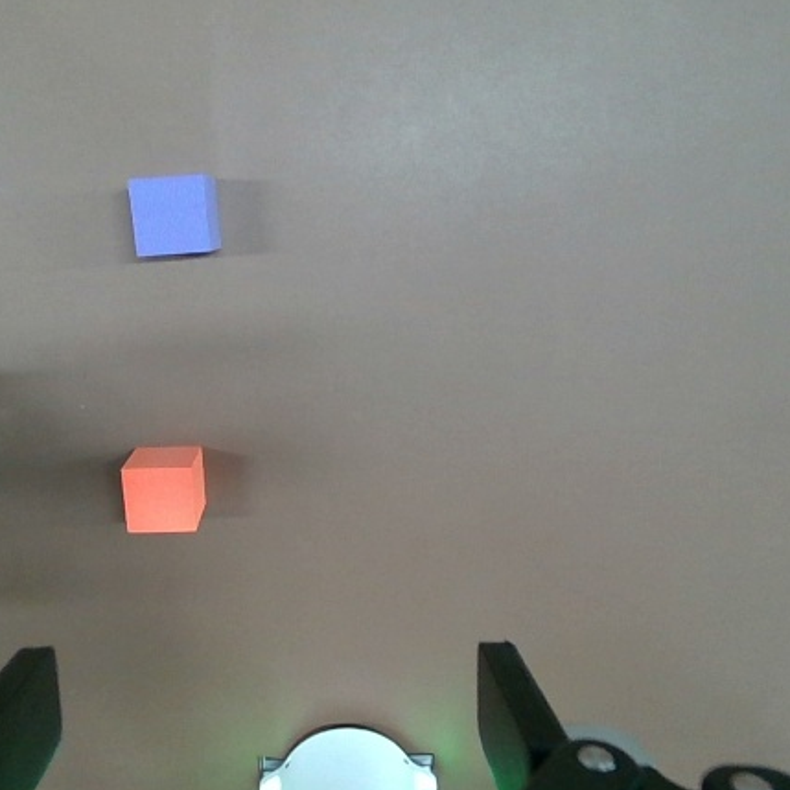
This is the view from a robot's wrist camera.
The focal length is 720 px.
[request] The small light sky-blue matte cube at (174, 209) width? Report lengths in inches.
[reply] about 2.7 in
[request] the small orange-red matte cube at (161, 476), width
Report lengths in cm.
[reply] about 6.8 cm
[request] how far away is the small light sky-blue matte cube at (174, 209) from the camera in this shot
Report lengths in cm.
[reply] about 56.6 cm
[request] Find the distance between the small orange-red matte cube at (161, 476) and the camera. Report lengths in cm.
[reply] about 61.4 cm
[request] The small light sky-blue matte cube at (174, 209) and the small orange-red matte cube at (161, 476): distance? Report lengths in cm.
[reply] about 22.4 cm
